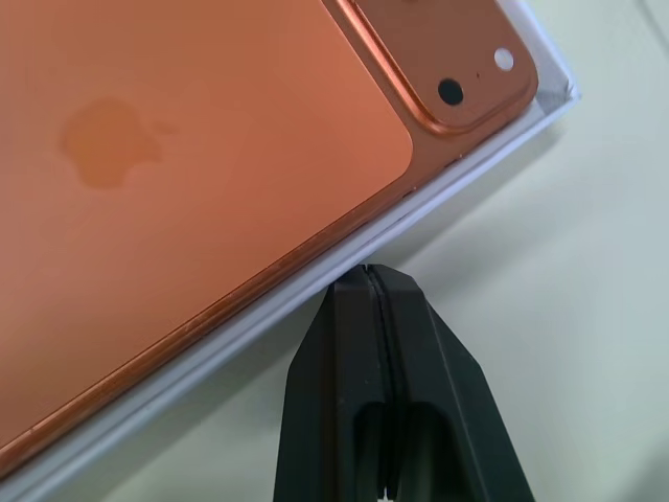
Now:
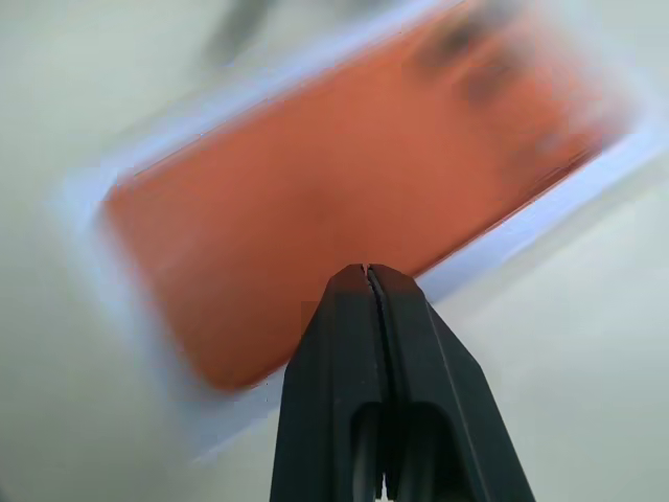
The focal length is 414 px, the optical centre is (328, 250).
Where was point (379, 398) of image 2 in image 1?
on the gripper
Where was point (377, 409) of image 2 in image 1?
on the gripper
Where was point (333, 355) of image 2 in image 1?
on the gripper
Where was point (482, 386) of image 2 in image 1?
on the gripper
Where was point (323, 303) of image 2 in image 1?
on the gripper
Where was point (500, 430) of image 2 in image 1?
on the gripper
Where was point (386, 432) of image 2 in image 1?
on the gripper
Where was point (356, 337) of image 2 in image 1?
on the gripper
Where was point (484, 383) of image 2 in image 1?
on the gripper
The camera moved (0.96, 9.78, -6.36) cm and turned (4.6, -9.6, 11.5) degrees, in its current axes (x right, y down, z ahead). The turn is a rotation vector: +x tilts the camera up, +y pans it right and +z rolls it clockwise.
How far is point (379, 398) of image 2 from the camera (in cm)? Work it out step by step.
In image 1: it moves with the camera, so can't triangulate
Depth ≈ 5.8 cm
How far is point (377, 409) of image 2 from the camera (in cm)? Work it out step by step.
In image 1: it moves with the camera, so can't triangulate
Depth ≈ 5.8 cm
